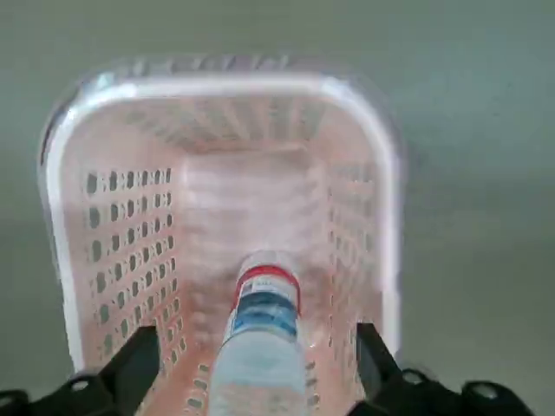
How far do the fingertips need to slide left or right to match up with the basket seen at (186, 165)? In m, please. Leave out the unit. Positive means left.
0.083
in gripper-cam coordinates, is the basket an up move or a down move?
up
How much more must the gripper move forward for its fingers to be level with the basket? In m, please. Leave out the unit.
0.183
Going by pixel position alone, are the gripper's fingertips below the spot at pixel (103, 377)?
no
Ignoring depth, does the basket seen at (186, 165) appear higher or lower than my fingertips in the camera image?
higher
